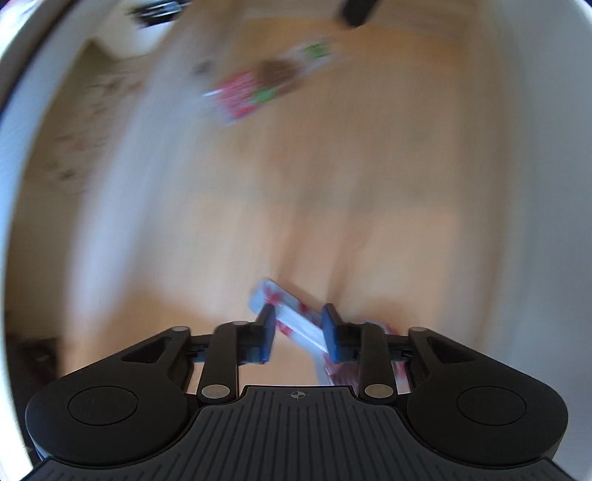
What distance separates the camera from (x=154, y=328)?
0.187 metres

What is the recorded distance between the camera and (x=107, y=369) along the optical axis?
6.0cm

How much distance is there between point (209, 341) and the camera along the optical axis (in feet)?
0.305

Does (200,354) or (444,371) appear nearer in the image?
(444,371)

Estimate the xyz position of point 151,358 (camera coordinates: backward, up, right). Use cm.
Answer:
(-7.5, -3.5, -4.7)

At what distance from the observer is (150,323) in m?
0.187

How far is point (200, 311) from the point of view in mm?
183

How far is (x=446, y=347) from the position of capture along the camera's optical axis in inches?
3.06

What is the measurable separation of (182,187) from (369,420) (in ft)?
0.632

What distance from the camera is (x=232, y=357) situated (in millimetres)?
78

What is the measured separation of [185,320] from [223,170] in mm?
111

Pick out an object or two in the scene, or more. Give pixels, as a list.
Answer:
- packet (259, 88)
- lollipop (292, 318)

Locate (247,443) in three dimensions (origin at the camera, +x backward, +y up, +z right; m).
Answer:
(-0.043, -0.037, -0.010)

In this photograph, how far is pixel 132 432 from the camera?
4.0cm

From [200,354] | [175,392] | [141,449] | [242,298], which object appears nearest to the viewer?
[141,449]

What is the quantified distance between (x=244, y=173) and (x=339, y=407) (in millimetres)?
166

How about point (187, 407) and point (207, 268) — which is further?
point (207, 268)

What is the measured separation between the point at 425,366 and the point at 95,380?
0.301 feet
